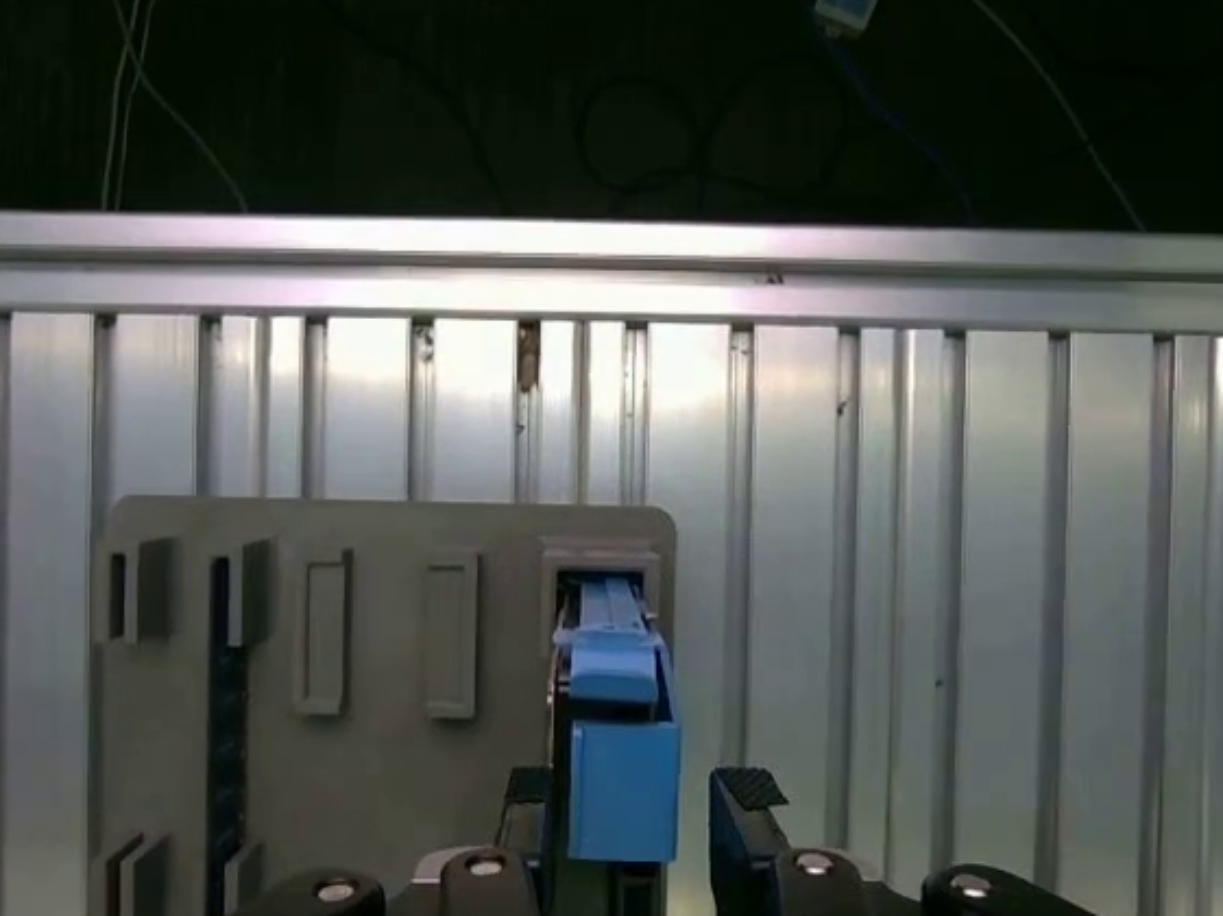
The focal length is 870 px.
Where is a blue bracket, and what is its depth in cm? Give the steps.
Position in the image: (624, 755)
Opposite edges: (569, 724), (676, 717)
Span in pixels = sqrt((676 - 569)^2 + (724 - 717)^2) = 107 px
Physical span ≈ 2.1 cm
Depth = focal length * physical span / span in pixels = 870 * 2.1 / 107 = 17.1 cm
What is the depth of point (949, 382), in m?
0.326
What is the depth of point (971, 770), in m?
0.325
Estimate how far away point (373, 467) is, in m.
0.324
